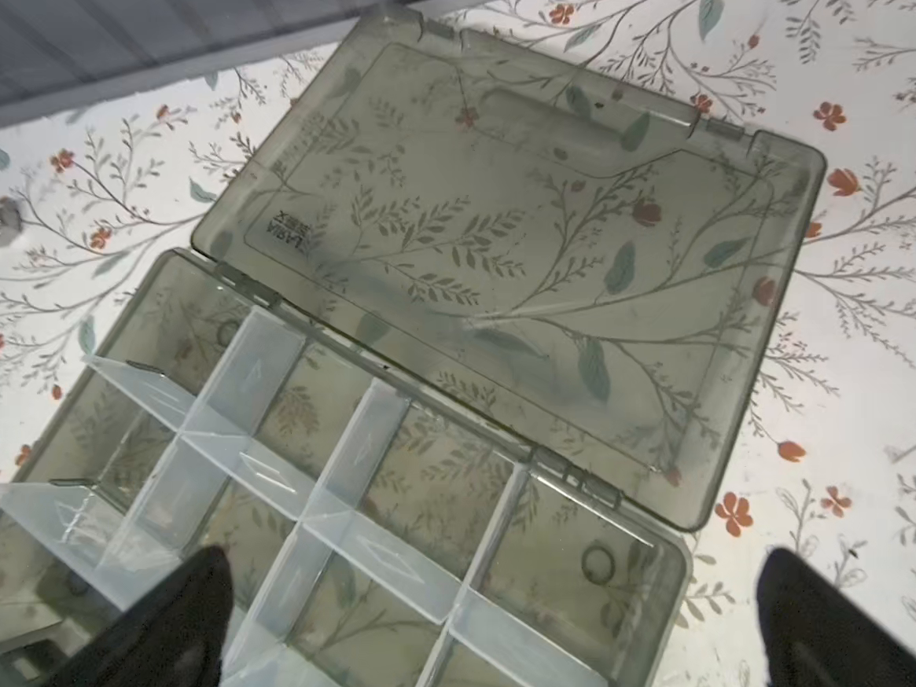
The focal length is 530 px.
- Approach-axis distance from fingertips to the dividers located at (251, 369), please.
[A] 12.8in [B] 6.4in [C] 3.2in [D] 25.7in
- [B] 6.4in
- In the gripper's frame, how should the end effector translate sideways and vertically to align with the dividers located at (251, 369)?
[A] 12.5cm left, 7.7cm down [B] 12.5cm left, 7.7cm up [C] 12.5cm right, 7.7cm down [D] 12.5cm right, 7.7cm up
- [A] 12.5cm left, 7.7cm down
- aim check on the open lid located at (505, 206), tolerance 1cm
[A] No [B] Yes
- [A] No
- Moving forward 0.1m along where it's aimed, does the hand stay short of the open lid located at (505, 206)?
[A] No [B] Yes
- [B] Yes
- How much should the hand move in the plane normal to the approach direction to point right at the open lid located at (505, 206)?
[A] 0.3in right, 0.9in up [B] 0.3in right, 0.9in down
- [B] 0.3in right, 0.9in down
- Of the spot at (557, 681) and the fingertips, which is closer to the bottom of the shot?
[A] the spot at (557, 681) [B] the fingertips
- [A] the spot at (557, 681)
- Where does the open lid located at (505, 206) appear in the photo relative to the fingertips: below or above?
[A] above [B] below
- [A] above
